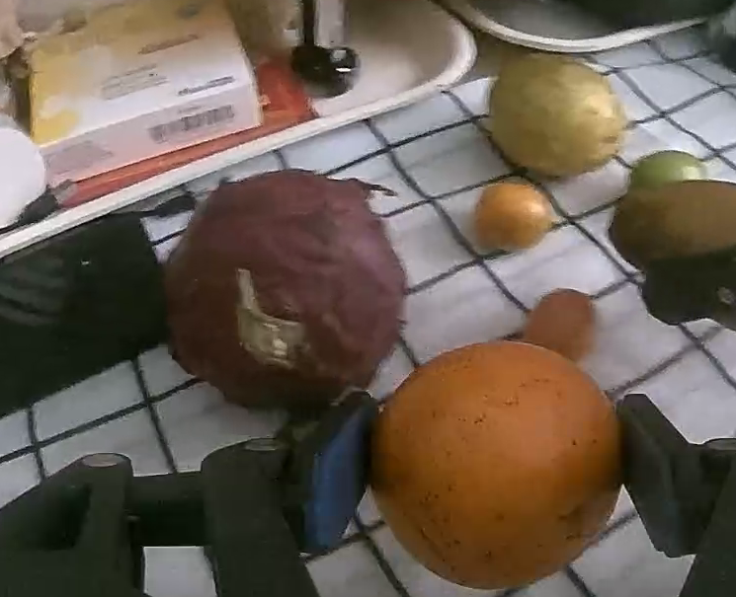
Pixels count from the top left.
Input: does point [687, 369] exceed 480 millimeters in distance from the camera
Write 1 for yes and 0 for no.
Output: 0
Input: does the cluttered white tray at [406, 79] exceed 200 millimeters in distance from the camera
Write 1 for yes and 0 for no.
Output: 1
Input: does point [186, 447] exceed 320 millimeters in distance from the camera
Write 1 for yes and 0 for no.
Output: 0
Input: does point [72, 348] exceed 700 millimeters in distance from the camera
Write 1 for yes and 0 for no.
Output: 0
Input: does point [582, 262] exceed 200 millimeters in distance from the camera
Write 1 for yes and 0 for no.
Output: 1
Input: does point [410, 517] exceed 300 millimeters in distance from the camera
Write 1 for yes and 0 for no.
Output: 0
